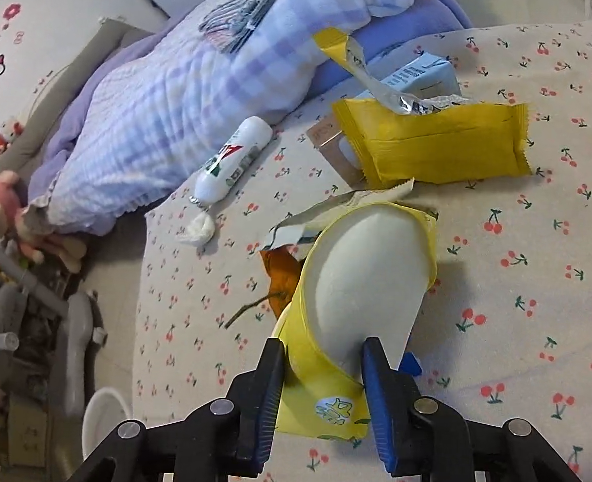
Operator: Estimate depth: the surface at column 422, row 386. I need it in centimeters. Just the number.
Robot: 15.3
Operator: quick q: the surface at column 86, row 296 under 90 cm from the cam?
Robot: no
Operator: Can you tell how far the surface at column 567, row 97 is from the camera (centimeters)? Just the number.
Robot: 17.3
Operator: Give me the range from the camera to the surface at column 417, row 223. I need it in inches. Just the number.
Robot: 5.5
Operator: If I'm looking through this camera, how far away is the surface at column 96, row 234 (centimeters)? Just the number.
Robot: 124.3
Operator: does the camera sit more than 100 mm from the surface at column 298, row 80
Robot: yes
